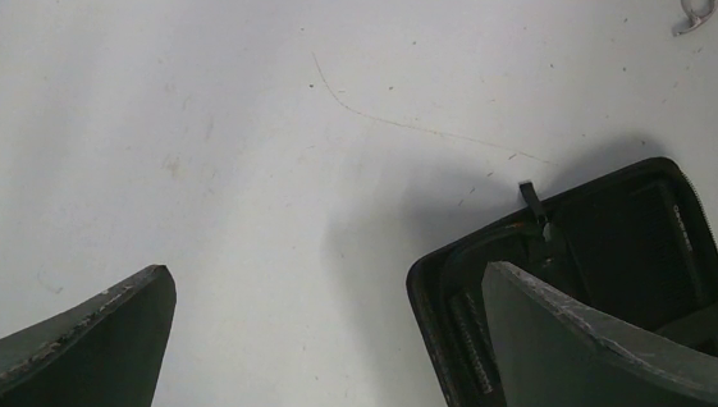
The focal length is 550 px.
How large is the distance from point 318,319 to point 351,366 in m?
0.03

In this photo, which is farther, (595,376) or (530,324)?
(530,324)

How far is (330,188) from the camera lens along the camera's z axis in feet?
1.07

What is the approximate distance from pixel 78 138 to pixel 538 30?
289 millimetres

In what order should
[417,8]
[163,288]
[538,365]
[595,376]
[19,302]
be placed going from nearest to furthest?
[595,376]
[538,365]
[163,288]
[19,302]
[417,8]

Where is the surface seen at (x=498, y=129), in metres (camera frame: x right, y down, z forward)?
(0.087, -0.046, 0.349)

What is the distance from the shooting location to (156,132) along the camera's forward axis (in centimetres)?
31.0

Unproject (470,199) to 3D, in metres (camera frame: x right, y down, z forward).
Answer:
(0.068, -0.003, 0.342)

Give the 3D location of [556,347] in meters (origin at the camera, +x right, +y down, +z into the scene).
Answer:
(0.037, 0.027, 0.105)

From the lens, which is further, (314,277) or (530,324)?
(314,277)

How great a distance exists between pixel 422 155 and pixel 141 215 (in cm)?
16.9

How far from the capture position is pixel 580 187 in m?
0.35

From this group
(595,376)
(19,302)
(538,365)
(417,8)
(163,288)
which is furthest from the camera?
(417,8)

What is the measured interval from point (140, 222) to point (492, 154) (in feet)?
0.70

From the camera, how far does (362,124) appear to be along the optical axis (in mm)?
333

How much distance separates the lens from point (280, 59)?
32.7cm

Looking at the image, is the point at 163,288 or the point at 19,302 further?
the point at 19,302

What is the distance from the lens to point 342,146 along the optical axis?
329mm

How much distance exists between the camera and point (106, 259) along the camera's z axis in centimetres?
29.9

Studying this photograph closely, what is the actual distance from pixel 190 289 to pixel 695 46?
367 mm

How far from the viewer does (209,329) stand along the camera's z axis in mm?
306

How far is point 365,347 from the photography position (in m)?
0.32

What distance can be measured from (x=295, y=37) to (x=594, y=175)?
8.19 inches
